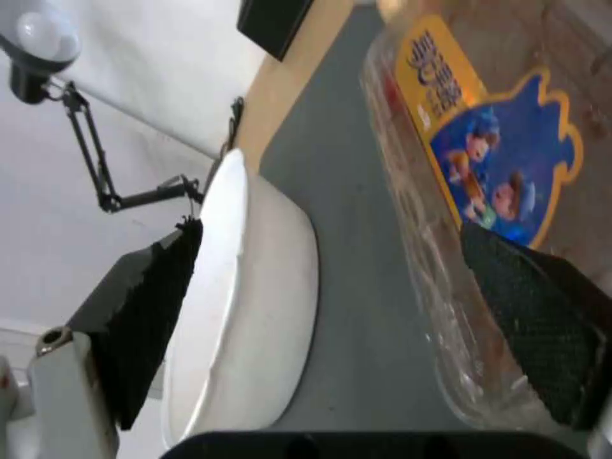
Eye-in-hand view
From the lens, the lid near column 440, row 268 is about 199 mm away.
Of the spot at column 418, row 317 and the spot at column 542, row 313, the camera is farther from the spot at column 418, row 317.
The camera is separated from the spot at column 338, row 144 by 336 mm.
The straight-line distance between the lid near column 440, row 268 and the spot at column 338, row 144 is 170 mm.
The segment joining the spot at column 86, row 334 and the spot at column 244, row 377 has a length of 188 mm.
